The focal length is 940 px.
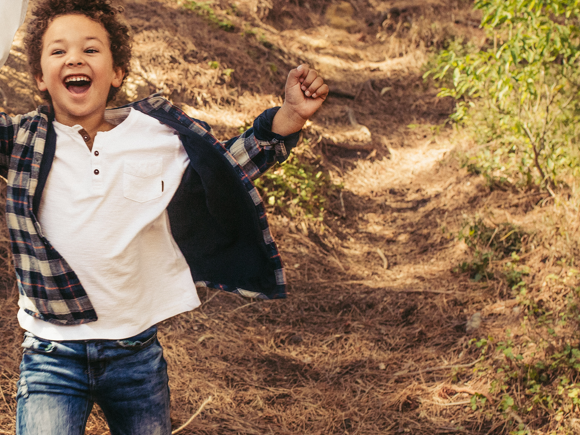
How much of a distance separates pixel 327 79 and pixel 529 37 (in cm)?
313

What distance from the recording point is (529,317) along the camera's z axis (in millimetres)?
4924

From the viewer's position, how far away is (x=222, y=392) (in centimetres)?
452

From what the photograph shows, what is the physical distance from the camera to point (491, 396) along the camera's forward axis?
14.6 feet

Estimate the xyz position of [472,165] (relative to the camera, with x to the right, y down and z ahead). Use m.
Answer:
(1.21, -0.34, 6.91)

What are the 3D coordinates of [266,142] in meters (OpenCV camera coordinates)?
(-0.08, -0.21, 2.73)

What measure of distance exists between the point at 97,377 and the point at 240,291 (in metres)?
0.55

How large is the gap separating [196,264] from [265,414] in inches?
70.9

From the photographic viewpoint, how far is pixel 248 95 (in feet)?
26.3

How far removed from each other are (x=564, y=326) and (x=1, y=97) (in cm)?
393

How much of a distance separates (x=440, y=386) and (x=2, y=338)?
7.05 ft

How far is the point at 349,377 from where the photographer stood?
487 centimetres

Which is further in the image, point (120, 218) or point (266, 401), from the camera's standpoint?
point (266, 401)

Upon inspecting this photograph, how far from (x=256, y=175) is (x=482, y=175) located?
13.6 feet

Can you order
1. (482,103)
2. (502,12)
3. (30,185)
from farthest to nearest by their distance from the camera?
(482,103), (502,12), (30,185)

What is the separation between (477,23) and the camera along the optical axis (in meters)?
10.2

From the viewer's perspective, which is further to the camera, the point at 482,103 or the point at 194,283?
the point at 482,103

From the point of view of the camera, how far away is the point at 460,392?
4.60 metres

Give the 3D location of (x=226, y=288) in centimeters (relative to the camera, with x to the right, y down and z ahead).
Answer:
(-20, 22, 286)

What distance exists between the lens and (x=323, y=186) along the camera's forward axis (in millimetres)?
6864

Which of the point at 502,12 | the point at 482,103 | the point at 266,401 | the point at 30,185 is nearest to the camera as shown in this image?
the point at 30,185

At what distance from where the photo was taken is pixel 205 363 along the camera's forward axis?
4.77 m

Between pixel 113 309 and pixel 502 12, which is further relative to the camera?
pixel 502 12
